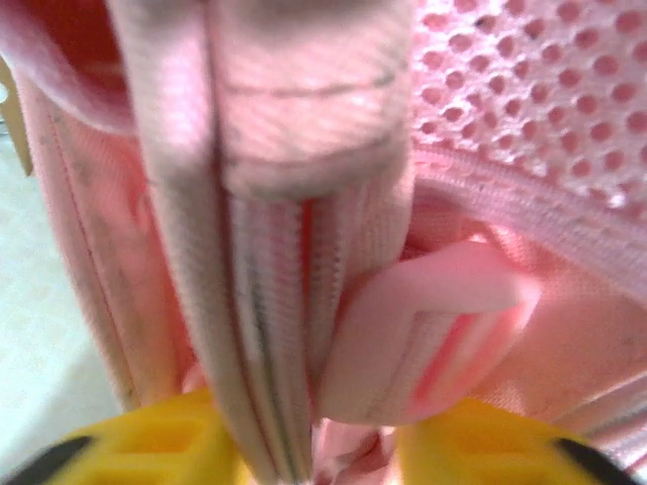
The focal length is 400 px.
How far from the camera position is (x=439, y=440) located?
64 millimetres

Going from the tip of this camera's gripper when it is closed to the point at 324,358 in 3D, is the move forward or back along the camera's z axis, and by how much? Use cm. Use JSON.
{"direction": "back", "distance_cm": 2.7}

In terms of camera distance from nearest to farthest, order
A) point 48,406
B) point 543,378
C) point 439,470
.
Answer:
1. point 439,470
2. point 543,378
3. point 48,406

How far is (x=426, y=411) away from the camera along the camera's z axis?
7.0 centimetres

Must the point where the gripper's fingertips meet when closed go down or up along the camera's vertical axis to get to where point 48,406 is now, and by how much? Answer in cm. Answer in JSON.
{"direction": "down", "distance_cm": 19.6}

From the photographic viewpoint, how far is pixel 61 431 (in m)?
0.566

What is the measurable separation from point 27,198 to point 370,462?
0.745 m

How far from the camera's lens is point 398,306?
0.061m

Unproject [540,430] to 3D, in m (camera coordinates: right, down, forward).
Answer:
(0.037, 0.031, 0.066)

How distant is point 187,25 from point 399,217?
0.121ft

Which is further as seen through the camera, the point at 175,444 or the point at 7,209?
the point at 7,209

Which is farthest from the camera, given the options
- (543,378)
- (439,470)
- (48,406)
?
(48,406)

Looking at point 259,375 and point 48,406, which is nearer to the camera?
point 259,375

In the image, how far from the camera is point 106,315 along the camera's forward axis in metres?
0.082

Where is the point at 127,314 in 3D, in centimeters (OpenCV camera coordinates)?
(-4.1, 1.4, 8.3)

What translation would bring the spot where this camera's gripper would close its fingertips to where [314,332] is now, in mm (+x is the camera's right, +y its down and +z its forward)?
(-2, -22, -31)

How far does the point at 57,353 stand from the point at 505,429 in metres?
0.694

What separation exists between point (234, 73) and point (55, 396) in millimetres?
698

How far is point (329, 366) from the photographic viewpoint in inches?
2.63

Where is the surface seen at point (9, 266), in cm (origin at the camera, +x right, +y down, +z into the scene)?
(-47.5, 3.1, 59.7)

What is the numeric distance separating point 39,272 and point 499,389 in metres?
0.718

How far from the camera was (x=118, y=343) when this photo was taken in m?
0.085

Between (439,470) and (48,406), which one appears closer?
(439,470)

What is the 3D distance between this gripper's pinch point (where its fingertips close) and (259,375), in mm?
35

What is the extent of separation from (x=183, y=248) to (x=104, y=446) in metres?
0.036

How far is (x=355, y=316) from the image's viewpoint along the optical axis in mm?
63

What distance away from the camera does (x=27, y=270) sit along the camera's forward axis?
607mm
